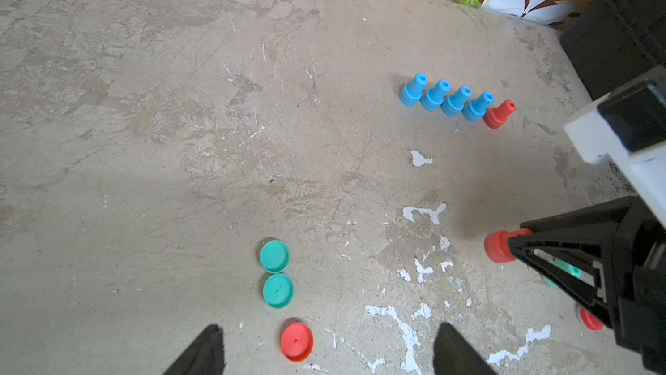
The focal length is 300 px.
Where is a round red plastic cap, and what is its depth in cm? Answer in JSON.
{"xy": [298, 340], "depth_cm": 24.6}
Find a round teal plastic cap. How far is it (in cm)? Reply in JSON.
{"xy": [278, 290], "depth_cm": 25.7}
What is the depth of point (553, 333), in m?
0.325
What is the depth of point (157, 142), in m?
0.282
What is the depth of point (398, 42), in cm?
46.0
